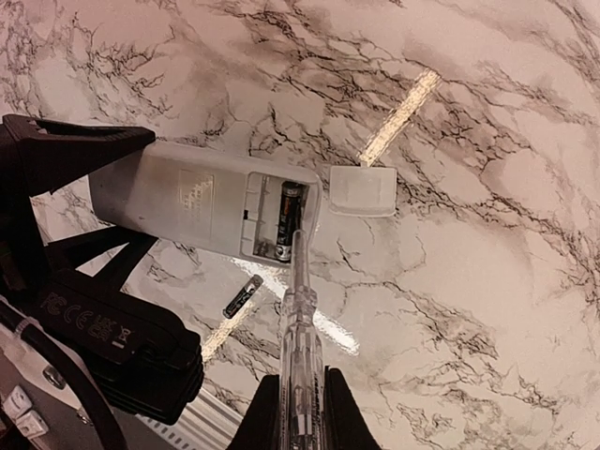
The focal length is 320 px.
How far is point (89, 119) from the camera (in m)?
0.266
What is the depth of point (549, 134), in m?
0.197
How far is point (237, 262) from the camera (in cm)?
25.9
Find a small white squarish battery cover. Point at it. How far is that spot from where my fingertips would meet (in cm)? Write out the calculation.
Where the fingertips would meet: at (299, 384), depth ≈ 9.4 cm
Small white squarish battery cover: at (361, 191), depth ≈ 23.1 cm
Ahead = object depth - fingertip depth = 23.1 - 9.4 = 13.7 cm
Right of the fingertips ≈ 4.8 cm
Down from the fingertips ≈ -7.4 cm
Total distance = √(ahead² + right² + down²) = √(13.7² + 4.8² + (-7.4)²) = 16.3 cm
